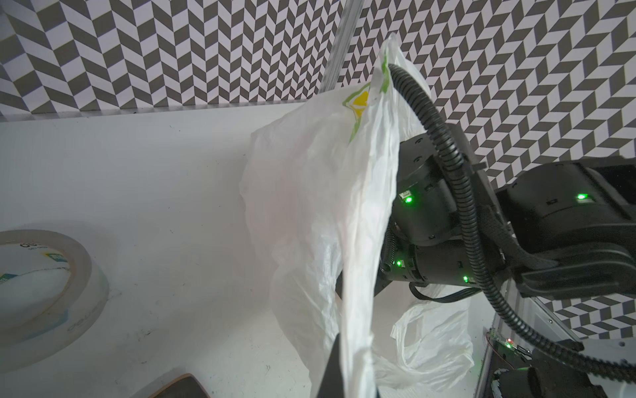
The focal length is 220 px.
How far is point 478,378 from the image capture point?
37.6 cm

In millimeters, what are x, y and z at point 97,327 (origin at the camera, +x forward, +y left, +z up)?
(222, 244, -105)

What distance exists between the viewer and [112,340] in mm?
221

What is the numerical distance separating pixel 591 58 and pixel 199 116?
0.73 metres

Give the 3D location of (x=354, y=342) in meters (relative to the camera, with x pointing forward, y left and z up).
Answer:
(0.075, -0.005, -0.040)

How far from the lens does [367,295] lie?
8.2cm

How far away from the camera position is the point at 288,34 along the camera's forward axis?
1.670 ft

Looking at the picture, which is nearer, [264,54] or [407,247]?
[407,247]

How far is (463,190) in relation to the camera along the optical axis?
12.2 centimetres

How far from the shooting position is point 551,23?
1.317 feet

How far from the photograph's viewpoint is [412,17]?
1.696ft

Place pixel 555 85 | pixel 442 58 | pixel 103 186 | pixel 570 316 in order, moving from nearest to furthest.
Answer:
1. pixel 103 186
2. pixel 555 85
3. pixel 442 58
4. pixel 570 316

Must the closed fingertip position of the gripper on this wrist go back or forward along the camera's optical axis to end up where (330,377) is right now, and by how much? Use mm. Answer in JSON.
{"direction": "back", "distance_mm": 26}

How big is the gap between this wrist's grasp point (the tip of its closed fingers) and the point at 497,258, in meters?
0.12

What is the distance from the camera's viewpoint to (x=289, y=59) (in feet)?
1.82

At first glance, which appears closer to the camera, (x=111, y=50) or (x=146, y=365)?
(x=146, y=365)

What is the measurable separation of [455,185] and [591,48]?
0.53 meters

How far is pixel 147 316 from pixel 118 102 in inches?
14.06

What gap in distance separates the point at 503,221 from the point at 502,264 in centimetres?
3.3

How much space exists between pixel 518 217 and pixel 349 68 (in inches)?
25.52

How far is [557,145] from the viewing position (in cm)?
45.6

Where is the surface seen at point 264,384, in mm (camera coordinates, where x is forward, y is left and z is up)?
(250, 84, -179)

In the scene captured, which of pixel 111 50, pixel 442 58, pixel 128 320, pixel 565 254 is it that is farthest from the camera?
pixel 442 58

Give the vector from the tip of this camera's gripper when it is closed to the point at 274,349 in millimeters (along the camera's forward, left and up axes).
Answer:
(180, 79, -104)

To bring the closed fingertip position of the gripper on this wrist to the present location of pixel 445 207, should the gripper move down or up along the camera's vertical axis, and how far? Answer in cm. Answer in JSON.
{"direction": "up", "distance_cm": 5.6}

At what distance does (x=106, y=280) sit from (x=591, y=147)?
79.1 centimetres

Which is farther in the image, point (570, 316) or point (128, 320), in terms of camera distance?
point (570, 316)
